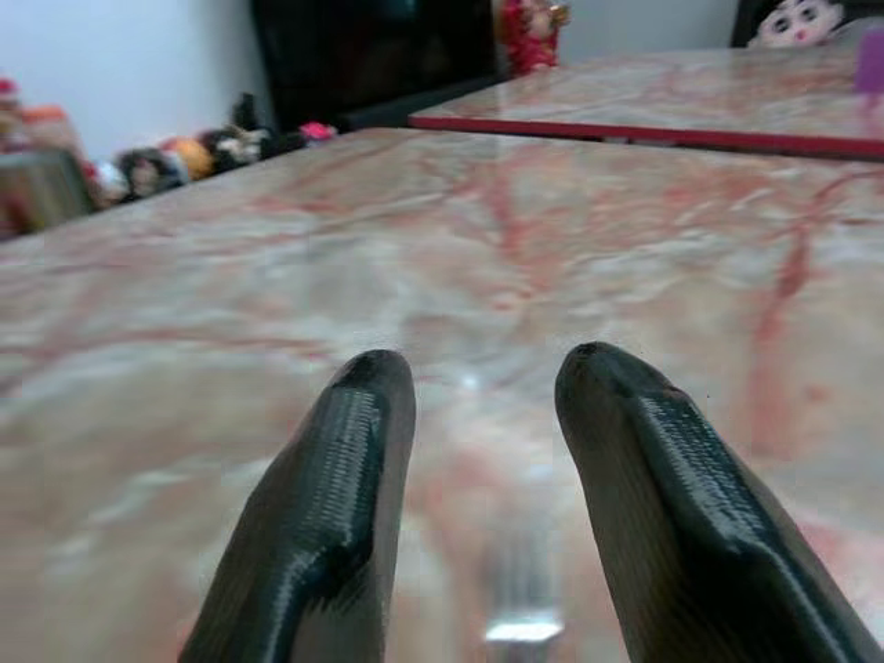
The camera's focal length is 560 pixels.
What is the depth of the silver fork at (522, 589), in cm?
21.1
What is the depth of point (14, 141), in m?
1.03
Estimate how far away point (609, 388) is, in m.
0.08
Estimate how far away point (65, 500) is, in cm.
27.5
